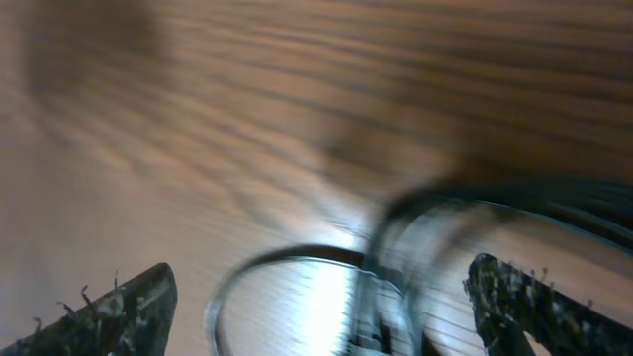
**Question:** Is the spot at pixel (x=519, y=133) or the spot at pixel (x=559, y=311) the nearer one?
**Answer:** the spot at pixel (x=559, y=311)

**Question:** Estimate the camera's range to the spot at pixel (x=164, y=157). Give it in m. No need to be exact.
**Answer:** about 0.18m

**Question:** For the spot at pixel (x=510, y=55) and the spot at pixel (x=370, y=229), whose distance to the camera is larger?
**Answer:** the spot at pixel (x=370, y=229)

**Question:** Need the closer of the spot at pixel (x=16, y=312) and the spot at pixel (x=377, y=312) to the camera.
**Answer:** the spot at pixel (x=377, y=312)

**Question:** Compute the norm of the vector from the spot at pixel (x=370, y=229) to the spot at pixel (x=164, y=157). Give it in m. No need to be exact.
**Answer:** about 0.12m

